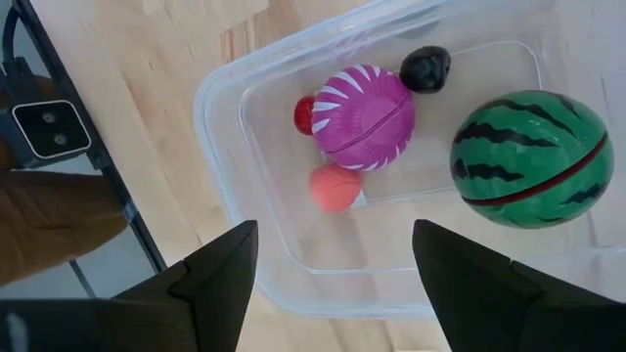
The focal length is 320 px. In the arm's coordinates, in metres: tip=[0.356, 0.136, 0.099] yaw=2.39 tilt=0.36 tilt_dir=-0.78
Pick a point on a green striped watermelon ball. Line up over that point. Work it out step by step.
Green striped watermelon ball: at (531, 156)
Going straight down, the gripper lands at: (386, 154)
Gap right in the image ≈ 0.062 m
Gap up in the image ≈ 0.021 m
Image right, in the arm's axes = (cos(yaw), sin(yaw)) = (cos(2.39), sin(2.39)) = (-0.731, 0.683)
Image up, in the arm's axes = (-sin(yaw), cos(yaw)) = (-0.683, -0.731)
Move = gap right × image right + gap up × image up = 0.062 × (-0.731, 0.683) + 0.021 × (-0.683, -0.731) = (-0.060, 0.027) m
Goal = tip + move = (0.356, 0.136) + (-0.060, 0.027) = (0.296, 0.163) m
Length of the move = √((-0.060)² + 0.027²) = 0.066 m
Lined up before the move (within 0.02 m)? 0.066 ≥ 0.02, so no
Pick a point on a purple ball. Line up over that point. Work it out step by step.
Purple ball: at (364, 109)
Going straight down, the gripper lands at: (386, 154)
Gap right in the image ≈ -0.007 m
Gap up in the image ≈ 0.033 m
Image right, in the arm's axes = (cos(yaw), sin(yaw)) = (cos(2.39), sin(2.39)) = (-0.731, 0.683)
Image up, in the arm's axes = (-sin(yaw), cos(yaw)) = (-0.683, -0.731)
Move = gap right × image right + gap up × image up = -0.007 × (-0.731, 0.683) + 0.033 × (-0.683, -0.731) = (-0.017, -0.029) m
Goal = tip + move = (0.356, 0.136) + (-0.017, -0.029) = (0.339, 0.107) m
Length of the move = √((-0.017)² + (-0.029)²) = 0.034 m
Lined up before the move (within 0.02 m)? 0.034 ≥ 0.02, so no
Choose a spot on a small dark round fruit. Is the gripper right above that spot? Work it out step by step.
Small dark round fruit: at (424, 69)
Going straight down, the gripper lands at: (386, 154)
Gap right in the image ≈ 0.018 m
Gap up in the image ≈ 0.051 m
Image right, in the arm's axes = (cos(yaw), sin(yaw)) = (cos(2.39), sin(2.39)) = (-0.731, 0.683)
Image up, in the arm's axes = (-sin(yaw), cos(yaw)) = (-0.683, -0.731)
Move = gap right × image right + gap up × image up = 0.018 × (-0.731, 0.683) + 0.051 × (-0.683, -0.731) = (-0.048, -0.025) m
Goal = tip + move = (0.356, 0.136) + (-0.048, -0.025) = (0.308, 0.111) m
Length of the move = √((-0.048)² + (-0.025)²) = 0.054 m
Lined up (within 0.02 m)? 0.054 ≥ 0.02, so no
